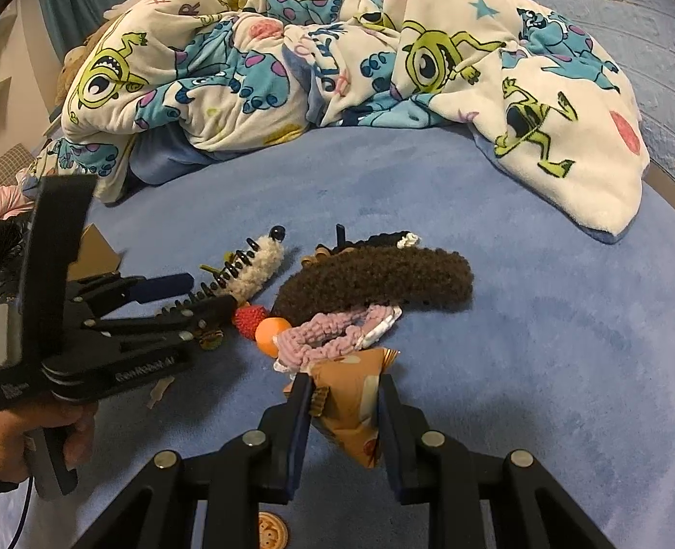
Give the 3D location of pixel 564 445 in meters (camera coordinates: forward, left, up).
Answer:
(0.096, -0.114, -0.081)

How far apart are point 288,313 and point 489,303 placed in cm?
12.8

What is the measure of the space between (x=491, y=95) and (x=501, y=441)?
1.363 feet

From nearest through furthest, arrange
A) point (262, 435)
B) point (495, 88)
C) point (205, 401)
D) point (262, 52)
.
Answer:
point (262, 435) < point (205, 401) < point (495, 88) < point (262, 52)

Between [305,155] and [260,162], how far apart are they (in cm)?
8.7

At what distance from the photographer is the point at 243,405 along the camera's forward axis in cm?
16.4

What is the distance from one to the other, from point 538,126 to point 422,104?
20.8 cm

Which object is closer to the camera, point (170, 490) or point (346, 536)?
point (170, 490)

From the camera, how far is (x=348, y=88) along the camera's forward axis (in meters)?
0.466

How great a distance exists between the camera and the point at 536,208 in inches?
8.68

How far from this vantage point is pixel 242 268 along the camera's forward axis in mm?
217

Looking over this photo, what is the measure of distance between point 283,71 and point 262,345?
0.491 meters

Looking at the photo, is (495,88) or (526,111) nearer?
(526,111)

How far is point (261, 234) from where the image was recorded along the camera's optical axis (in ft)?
0.953

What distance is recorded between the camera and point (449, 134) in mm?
364

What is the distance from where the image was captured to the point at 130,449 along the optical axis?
15.1cm

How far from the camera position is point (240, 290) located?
0.215 m

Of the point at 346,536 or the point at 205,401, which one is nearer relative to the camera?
the point at 346,536

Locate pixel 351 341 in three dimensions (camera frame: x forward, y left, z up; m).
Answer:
(0.160, -0.008, -0.037)

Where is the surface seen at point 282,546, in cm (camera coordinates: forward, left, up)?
(9.5, 2.7, -12.7)

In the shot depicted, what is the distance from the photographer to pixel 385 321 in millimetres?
165

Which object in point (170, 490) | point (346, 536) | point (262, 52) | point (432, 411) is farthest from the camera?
point (262, 52)

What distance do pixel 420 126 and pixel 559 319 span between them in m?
0.355
